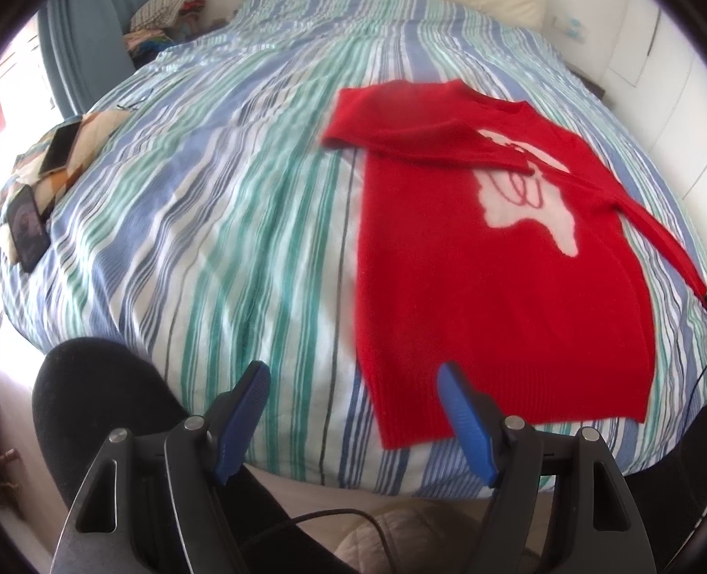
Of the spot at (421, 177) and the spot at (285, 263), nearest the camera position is the spot at (285, 263).
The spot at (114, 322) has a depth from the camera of 16.5 centimetres.
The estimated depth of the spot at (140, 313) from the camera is 17.0 centimetres.
